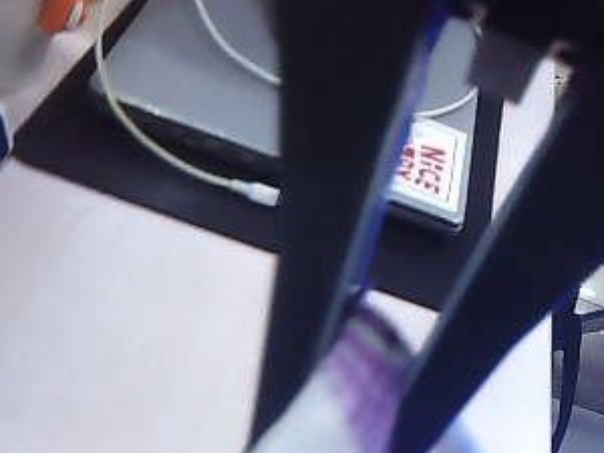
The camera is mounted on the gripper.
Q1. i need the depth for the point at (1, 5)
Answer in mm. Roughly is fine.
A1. about 498 millimeters

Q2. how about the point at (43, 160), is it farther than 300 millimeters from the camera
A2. yep

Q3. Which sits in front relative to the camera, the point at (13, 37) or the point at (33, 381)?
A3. the point at (33, 381)

